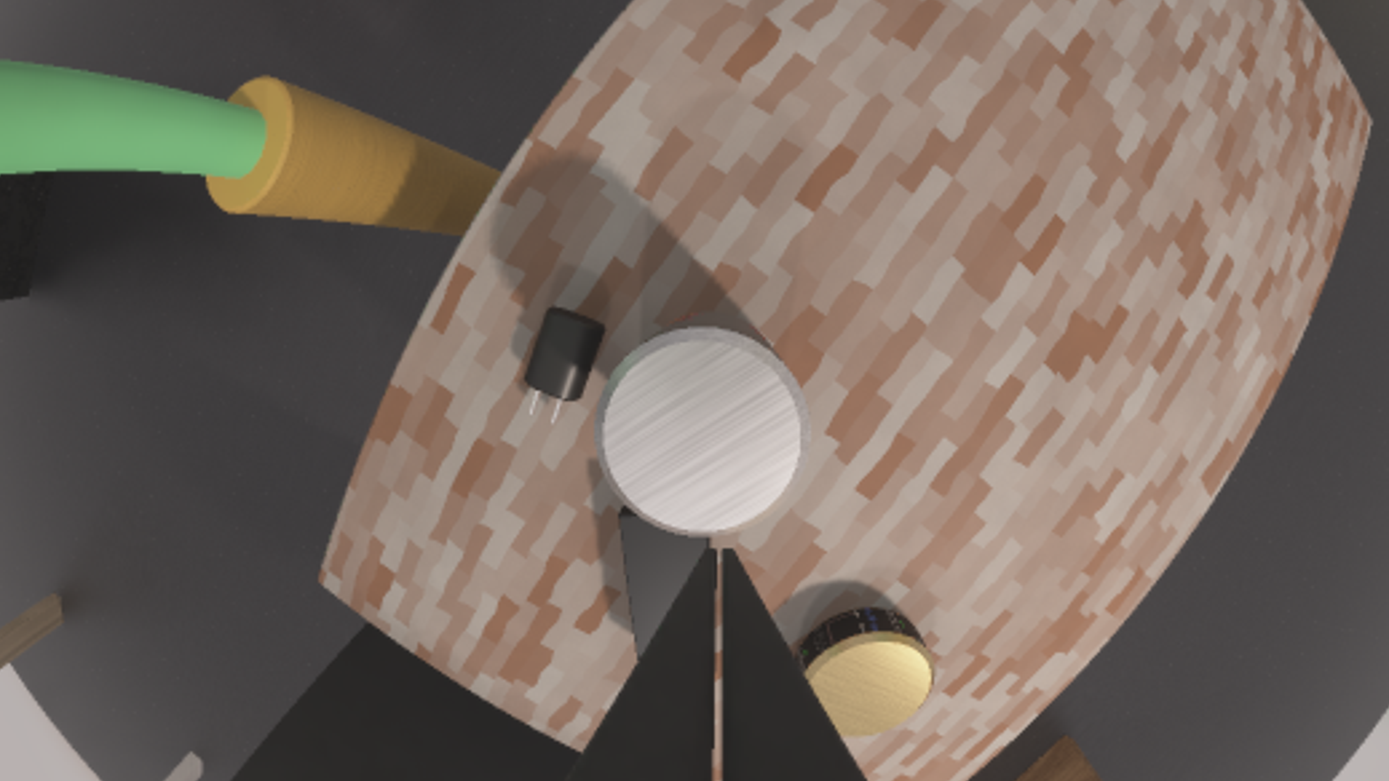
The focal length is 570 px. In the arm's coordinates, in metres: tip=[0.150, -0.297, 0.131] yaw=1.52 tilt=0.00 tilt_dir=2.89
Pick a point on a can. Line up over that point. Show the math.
Can: pixel (702, 426)
Going straight down, the gripper lands at: (720, 467)
Offset right in the image ≈ -0.007 m
Offset up in the image ≈ 0.014 m
Image right, in the arm's axes = (cos(yaw), sin(yaw)) = (cos(1.52), sin(1.52)) = (0.051, 0.999)
Image up, in the arm's axes = (-sin(yaw), cos(yaw)) = (-0.999, 0.051)
Move = offset right * image right + offset up * image up = -0.007 * (0.051, 0.999) + 0.014 * (-0.999, 0.051) = (-0.014, -0.006) m
Target = tip + move = (0.150, -0.297) + (-0.014, -0.006) = (0.136, -0.303) m
Distance to move = sqrt((-0.014)^2 + (-0.006)^2) = 0.015 m
Lined up already (within 0.02 m)? 0.015 < 0.02, so yes
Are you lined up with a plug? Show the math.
Plug: pixel (563, 357)
Going straight down, the gripper lands at: (720, 467)
Offset right in the image ≈ -0.077 m
Offset up in the image ≈ 0.025 m
Image right, in the arm's axes = (cos(yaw), sin(yaw)) = (cos(1.52), sin(1.52)) = (0.051, 0.999)
Image up, in the arm's axes = (-sin(yaw), cos(yaw)) = (-0.999, 0.051)
Move = offset right * image right + offset up * image up = -0.077 * (0.051, 0.999) + 0.025 * (-0.999, 0.051) = (-0.029, -0.076) m
Target = tip + move = (0.150, -0.297) + (-0.029, -0.076) = (0.121, -0.373) m
Distance to move = sqrt((-0.029)^2 + (-0.076)^2) = 0.081 m
Lined up (within 0.02 m)? 0.081 >= 0.02, so no
